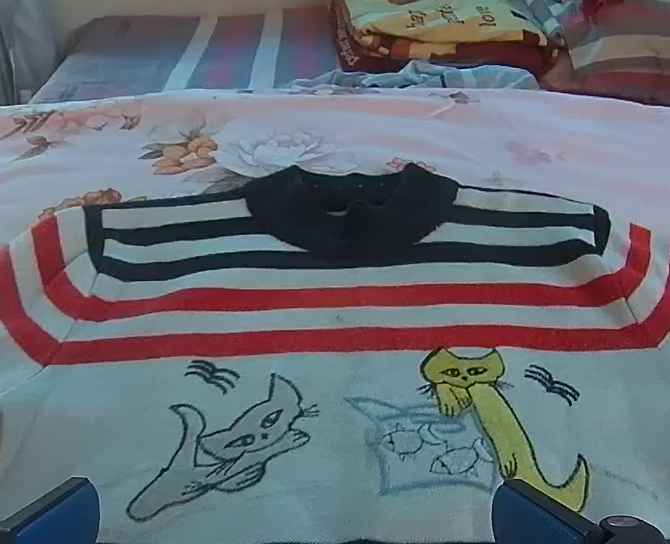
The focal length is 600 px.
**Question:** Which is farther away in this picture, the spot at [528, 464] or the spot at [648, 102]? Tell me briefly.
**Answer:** The spot at [648, 102] is deeper.

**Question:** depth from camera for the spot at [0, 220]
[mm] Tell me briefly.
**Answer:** Approximately 459 mm.

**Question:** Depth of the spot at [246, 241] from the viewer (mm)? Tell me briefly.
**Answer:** It's roughly 420 mm from the lens.

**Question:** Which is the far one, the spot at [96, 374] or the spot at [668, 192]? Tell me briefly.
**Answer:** It's the spot at [668, 192].

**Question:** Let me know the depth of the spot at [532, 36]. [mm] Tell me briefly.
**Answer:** The spot at [532, 36] sits about 1352 mm away.

